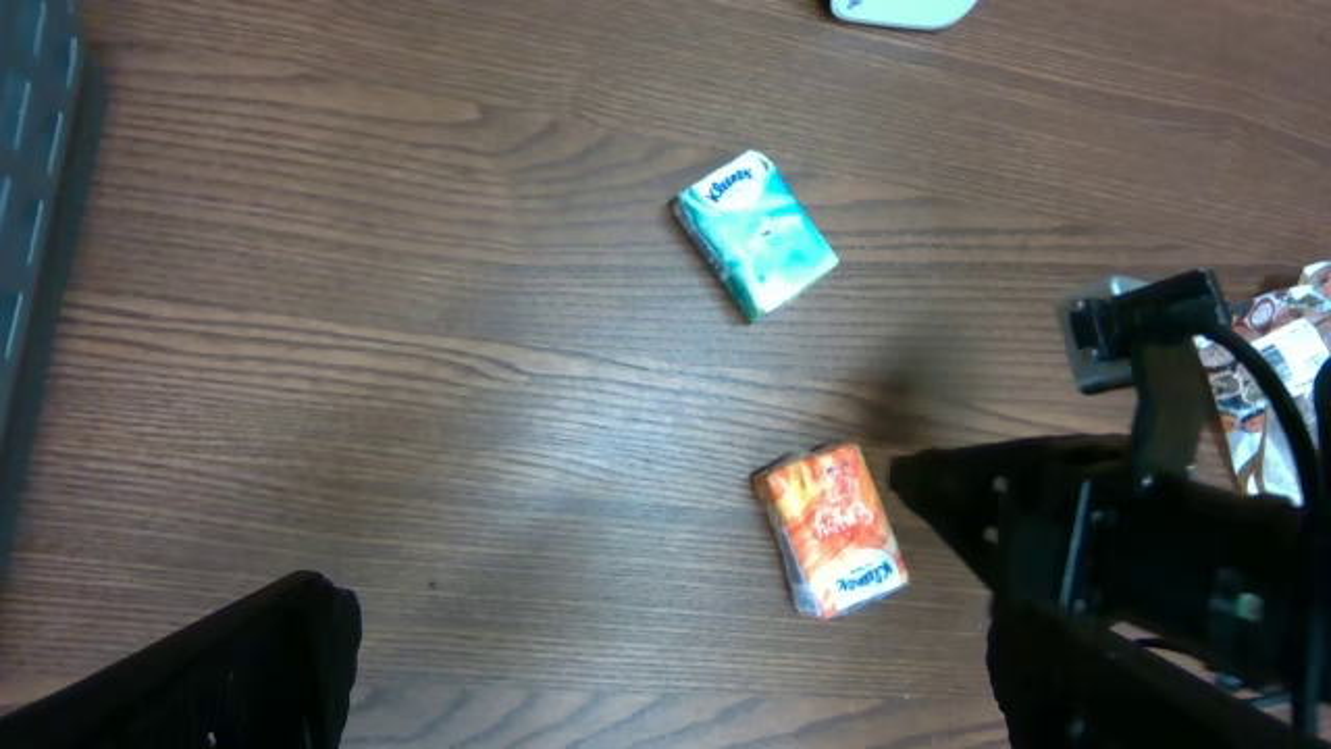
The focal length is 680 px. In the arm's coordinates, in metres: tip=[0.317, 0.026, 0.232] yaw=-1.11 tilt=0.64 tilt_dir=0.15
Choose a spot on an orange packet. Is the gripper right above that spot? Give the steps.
Orange packet: at (816, 489)
Going straight down, the gripper lands at: (555, 518)
Gap right in the image ≈ 0.122 m
Gap up in the image ≈ 0.015 m
Image right, in the arm's axes = (cos(yaw), sin(yaw)) = (cos(-1.11), sin(-1.11)) = (0.445, -0.896)
Image up, in the arm's axes = (-sin(yaw), cos(yaw)) = (0.896, 0.445)
Move = gap right × image right + gap up × image up = 0.122 × (0.445, -0.896) + 0.015 × (0.896, 0.445) = (0.068, -0.103) m
Goal = tip + move = (0.317, 0.026) + (0.068, -0.103) = (0.385, -0.077) m
Distance to move = √(0.068² + (-0.103)²) = 0.123 m
Lined up (within 0.02 m)? 0.123 ≥ 0.02, so no
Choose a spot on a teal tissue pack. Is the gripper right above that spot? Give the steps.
Teal tissue pack: at (764, 248)
Going straight down, the gripper lands at: (555, 518)
Gap right in the image ≈ 0.096 m
Gap up in the image ≈ 0.133 m
Image right, in the arm's axes = (cos(yaw), sin(yaw)) = (cos(-1.11), sin(-1.11)) = (0.445, -0.896)
Image up, in the arm's axes = (-sin(yaw), cos(yaw)) = (0.896, 0.445)
Move = gap right × image right + gap up × image up = 0.096 × (0.445, -0.896) + 0.133 × (0.896, 0.445) = (0.162, -0.027) m
Goal = tip + move = (0.317, 0.026) + (0.162, -0.027) = (0.479, -0.001) m
Distance to move = √(0.162² + (-0.027)²) = 0.164 m
Lined up (within 0.02 m)? 0.164 ≥ 0.02, so no
